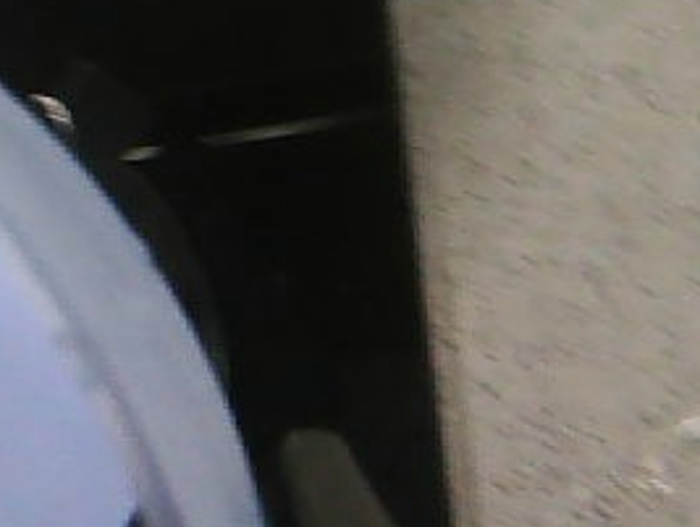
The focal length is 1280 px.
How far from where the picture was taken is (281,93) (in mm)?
389

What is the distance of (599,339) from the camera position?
350mm

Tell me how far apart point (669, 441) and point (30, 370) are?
22.6 cm

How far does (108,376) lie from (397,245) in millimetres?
266

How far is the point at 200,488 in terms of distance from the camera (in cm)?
10.2

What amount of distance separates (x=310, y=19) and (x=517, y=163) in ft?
0.259

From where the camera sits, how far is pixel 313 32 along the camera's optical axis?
15.36 inches

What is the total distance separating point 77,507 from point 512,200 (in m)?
0.236

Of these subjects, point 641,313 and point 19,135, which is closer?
point 19,135

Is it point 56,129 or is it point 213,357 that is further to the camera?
point 213,357

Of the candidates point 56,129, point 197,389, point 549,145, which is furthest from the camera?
point 549,145

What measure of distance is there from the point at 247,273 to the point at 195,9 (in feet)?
0.290

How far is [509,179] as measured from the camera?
1.206ft

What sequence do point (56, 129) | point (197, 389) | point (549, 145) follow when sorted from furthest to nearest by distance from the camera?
point (549, 145), point (56, 129), point (197, 389)

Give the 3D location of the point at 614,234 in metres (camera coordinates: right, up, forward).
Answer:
(0.071, 0.008, 0.355)

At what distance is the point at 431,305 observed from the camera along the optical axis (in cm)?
36.6

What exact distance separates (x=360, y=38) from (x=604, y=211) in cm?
9.0

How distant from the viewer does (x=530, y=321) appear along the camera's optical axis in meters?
0.356

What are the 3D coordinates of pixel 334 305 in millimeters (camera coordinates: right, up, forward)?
(-5, -12, 372)

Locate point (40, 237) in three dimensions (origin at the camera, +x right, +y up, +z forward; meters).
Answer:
(-0.031, 0.003, 0.128)

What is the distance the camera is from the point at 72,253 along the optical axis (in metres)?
0.123

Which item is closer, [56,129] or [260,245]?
[56,129]

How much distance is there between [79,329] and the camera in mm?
113
